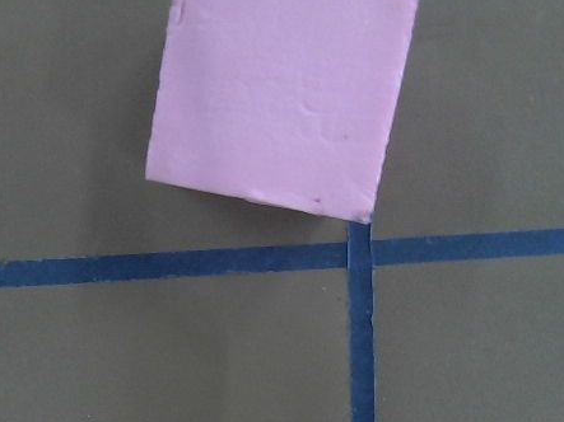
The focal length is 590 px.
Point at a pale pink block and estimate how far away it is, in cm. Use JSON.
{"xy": [279, 88], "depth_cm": 15.1}
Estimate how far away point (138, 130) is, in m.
0.208
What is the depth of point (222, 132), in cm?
15.2
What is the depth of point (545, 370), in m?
0.231
